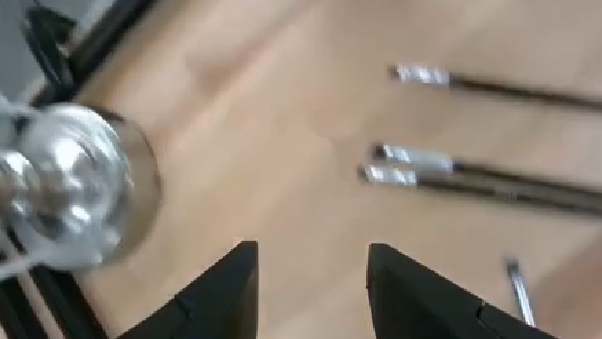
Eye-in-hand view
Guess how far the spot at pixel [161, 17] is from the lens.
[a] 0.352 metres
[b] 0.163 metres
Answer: a
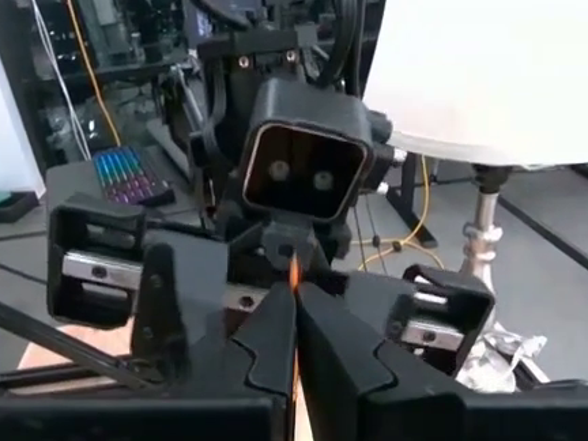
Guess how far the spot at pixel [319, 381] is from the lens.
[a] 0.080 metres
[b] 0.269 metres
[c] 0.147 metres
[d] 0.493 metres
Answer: a
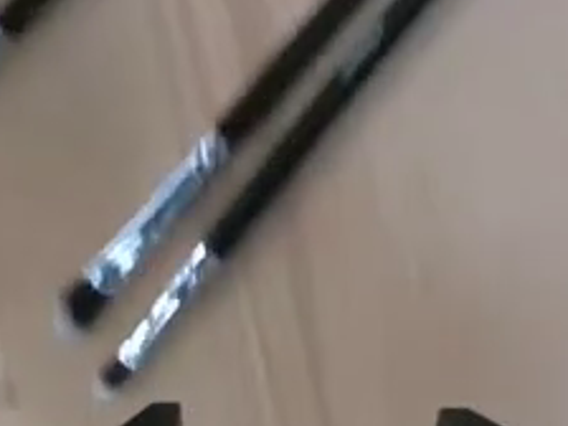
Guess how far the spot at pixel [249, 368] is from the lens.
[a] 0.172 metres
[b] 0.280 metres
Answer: a
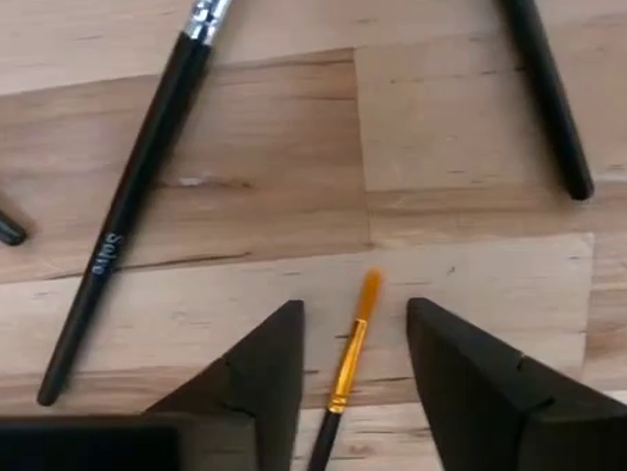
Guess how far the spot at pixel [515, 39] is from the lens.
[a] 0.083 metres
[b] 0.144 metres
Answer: a
